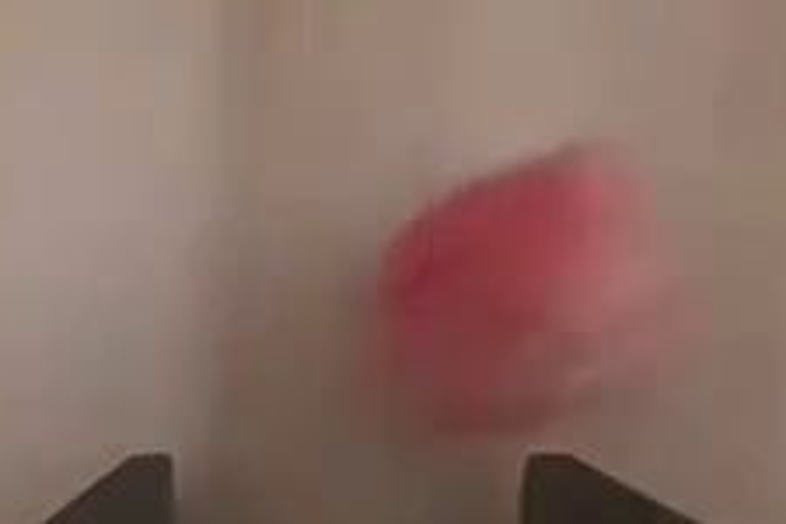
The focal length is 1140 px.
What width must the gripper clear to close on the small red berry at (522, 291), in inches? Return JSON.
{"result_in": 1.3}
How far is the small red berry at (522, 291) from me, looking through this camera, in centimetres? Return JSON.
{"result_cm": 12.0}
